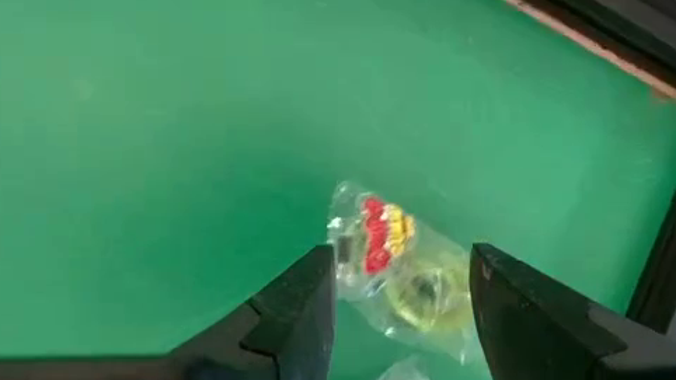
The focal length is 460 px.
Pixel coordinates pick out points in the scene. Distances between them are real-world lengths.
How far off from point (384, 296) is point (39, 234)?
96 mm

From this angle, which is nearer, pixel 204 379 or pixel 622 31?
pixel 204 379

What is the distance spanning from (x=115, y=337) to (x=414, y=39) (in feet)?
0.39

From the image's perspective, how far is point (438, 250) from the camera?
0.14 metres

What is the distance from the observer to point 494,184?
0.14 metres

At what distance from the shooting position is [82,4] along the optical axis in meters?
0.12

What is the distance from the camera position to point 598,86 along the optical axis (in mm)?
145

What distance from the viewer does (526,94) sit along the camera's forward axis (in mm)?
141

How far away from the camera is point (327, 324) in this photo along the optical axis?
0.310ft

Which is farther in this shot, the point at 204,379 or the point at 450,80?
the point at 450,80

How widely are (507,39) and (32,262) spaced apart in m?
0.15

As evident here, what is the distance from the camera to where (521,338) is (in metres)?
0.08

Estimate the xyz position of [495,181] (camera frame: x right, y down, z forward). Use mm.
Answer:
(50, -3, 141)

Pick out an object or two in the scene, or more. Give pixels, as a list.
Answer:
- clear-wrapped sweet (389, 255)

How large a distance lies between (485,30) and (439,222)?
0.198 ft

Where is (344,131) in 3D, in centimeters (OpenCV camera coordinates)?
(0.2, -1.7, 13.3)

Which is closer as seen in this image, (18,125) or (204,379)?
(204,379)

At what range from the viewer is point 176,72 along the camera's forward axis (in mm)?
125
